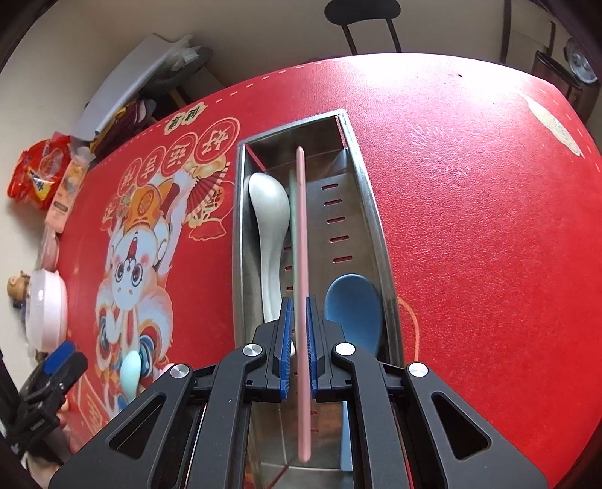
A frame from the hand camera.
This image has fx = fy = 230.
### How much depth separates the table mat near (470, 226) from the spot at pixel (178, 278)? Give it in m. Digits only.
0.074

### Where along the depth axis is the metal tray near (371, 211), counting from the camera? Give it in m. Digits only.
0.128

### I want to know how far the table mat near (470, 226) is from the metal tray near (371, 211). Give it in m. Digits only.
0.091

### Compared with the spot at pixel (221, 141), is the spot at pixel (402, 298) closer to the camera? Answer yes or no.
yes

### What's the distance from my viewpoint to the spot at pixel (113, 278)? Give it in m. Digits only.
0.263

